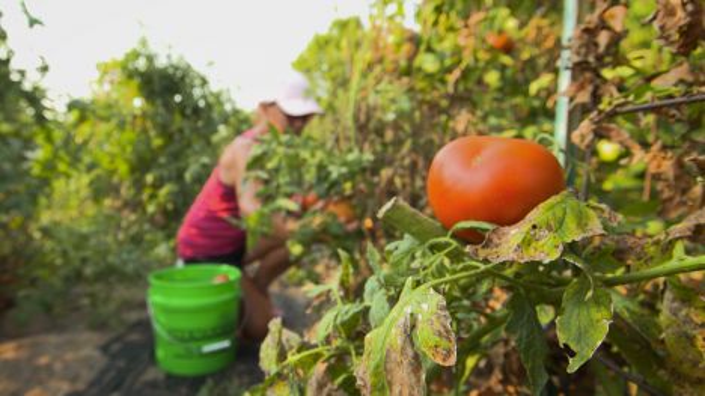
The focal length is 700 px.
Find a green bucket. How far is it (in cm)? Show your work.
Location: (195, 318)
Edges: (190, 375), (199, 264)
Span in pixels = √((199 - 190)² + (375 - 264)²) = 111 px
Physical span ≈ 36.6 cm
Depth = focal length · physical span / span in pixels = 700 · 36.6 / 111 = 230.8 cm
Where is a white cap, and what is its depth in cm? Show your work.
Location: (294, 97)
Edges: (279, 86), (321, 112)
Span in pixels = √((321 - 279)² + (112 - 86)²) = 49 px
Physical span ≈ 17.5 cm
Depth = focal length · physical span / span in pixels = 700 · 17.5 / 49 = 250.0 cm
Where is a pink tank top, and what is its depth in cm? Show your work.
Location: (211, 220)
Edges: (198, 258), (247, 131)
Span in pixels = √((247 - 198)² + (258 - 131)²) = 136 px
Physical span ≈ 50.4 cm
Depth = focal length · physical span / span in pixels = 700 · 50.4 / 136 = 259.4 cm
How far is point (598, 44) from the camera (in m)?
1.315
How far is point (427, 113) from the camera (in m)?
1.835
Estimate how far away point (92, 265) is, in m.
2.932
